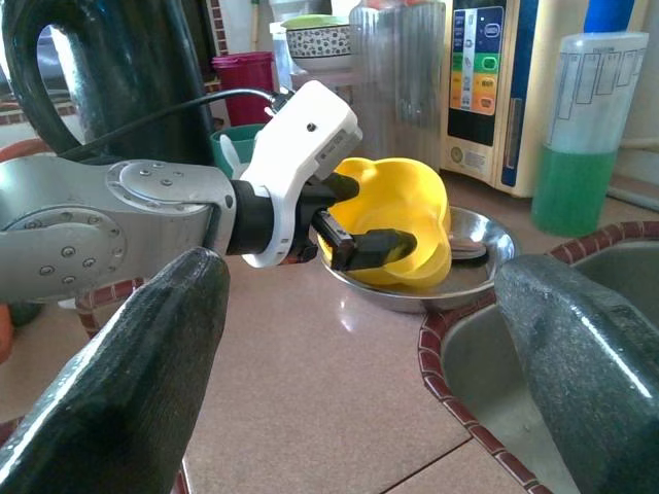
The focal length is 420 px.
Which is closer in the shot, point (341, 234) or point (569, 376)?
point (569, 376)

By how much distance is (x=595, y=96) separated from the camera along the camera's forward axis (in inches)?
13.07

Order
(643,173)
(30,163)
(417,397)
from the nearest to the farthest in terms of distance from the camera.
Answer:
(30,163) < (417,397) < (643,173)

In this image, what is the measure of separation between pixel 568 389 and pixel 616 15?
1.189 feet

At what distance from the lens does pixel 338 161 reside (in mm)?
252

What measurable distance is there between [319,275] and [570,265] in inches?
9.09

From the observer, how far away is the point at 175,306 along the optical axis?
0.07 metres

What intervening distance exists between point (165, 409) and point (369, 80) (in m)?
0.41

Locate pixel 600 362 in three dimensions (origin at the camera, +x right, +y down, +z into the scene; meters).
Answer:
(0.043, 0.019, 0.065)

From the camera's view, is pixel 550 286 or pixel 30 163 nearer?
pixel 550 286

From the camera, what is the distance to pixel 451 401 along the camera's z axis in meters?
0.24

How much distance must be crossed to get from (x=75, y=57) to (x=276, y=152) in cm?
31.9

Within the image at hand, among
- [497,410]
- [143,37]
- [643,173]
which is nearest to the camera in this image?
[497,410]

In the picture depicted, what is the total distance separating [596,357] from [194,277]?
73 millimetres

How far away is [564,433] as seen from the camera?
0.243 ft

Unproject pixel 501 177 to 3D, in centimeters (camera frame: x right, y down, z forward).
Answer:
(18.5, -6.9, 44.1)

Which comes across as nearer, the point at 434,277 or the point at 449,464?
the point at 449,464

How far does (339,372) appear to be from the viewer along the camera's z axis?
27.1 cm

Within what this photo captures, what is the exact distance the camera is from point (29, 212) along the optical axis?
16.7 centimetres

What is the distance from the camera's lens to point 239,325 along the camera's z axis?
322mm

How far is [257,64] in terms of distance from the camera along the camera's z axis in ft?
2.33

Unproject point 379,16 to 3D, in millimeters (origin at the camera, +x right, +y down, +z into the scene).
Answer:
(47, -208, 381)

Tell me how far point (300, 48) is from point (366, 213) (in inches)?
9.12
